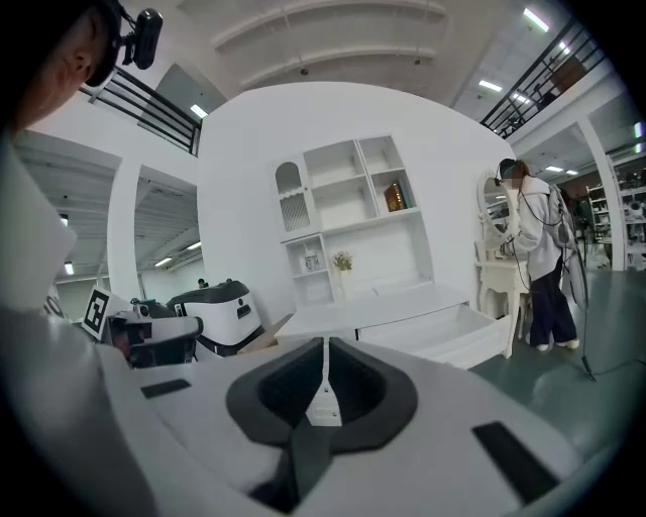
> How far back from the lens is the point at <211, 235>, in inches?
about 56.7 in
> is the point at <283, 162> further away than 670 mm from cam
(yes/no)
yes
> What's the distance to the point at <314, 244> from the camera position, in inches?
about 43.5 in
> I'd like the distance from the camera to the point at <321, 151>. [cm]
about 102.9 cm
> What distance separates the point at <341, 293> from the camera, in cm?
about 111.6 cm
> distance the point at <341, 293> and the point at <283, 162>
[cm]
about 109.2 cm
